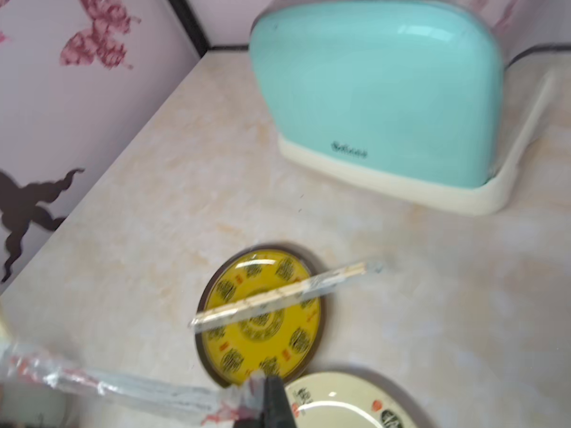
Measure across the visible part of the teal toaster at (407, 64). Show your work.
Real size ≈ 28.4 cm
Opposite edges: (262, 14), (543, 111)
Apparent size = √((543 − 262)² + (111 − 14)²) = 297 px
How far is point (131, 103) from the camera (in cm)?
72.1
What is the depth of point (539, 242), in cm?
28.4
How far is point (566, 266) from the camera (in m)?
0.268
